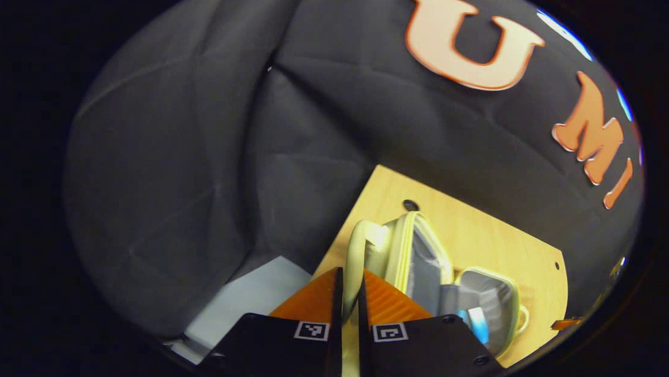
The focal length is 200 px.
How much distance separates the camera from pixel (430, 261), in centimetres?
21.5 cm

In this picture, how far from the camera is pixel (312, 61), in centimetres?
42.2 cm

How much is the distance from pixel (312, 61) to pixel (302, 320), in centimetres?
58.0 cm

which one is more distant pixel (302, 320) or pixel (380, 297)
pixel (380, 297)

